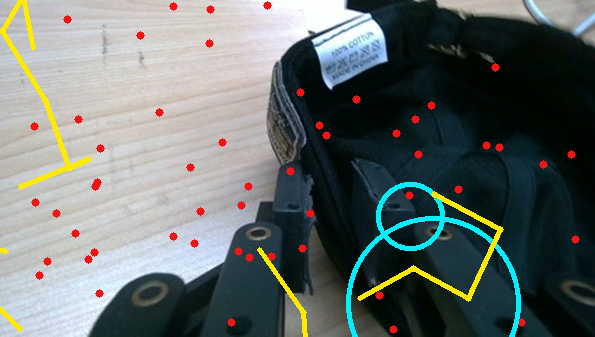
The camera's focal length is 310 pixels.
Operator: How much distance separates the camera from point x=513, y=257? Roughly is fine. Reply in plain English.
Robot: Looks like 13 cm.
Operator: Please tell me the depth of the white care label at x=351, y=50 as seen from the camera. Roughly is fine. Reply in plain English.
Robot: 13 cm or so.
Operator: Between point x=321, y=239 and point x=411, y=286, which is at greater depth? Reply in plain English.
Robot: Farther: point x=321, y=239
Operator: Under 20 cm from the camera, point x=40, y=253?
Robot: Yes.
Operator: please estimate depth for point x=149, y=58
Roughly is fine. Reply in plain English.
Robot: 19 cm.
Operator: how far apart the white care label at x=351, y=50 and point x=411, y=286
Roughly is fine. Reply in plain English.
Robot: That's roughly 10 cm.
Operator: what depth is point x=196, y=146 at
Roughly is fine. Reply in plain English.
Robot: Around 16 cm.
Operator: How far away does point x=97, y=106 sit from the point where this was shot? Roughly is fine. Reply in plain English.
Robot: The camera is 17 cm from point x=97, y=106.
